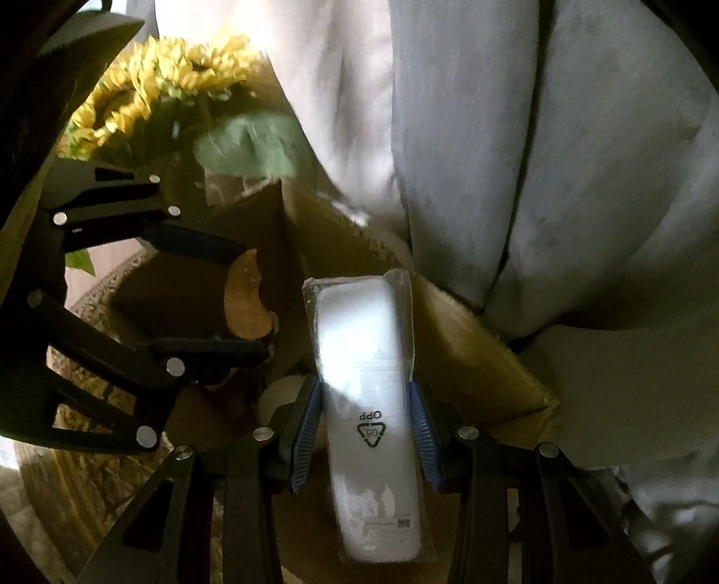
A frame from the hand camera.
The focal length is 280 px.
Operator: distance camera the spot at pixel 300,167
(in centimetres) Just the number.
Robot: 19.0
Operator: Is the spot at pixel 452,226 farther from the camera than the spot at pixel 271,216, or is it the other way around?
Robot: spot at pixel 271,216
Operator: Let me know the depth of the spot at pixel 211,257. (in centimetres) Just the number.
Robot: 13.0
